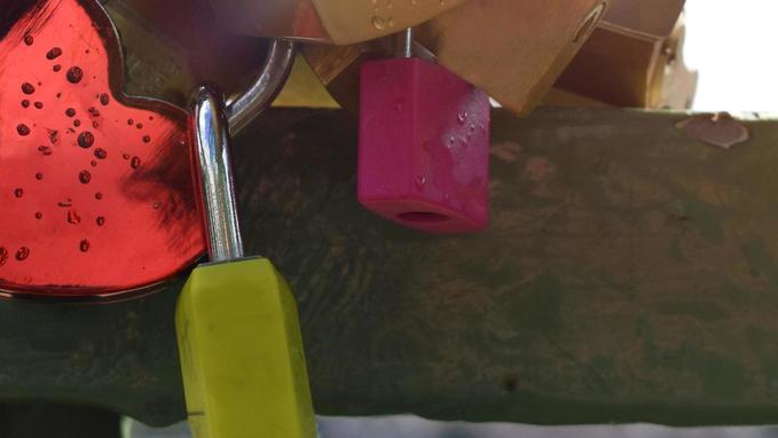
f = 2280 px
the pink padlock seen at (424, 147) - width (meters) = 0.020
dist the yellow padlock seen at (240, 346) to the pink padlock seen at (424, 147) (meters) = 0.037
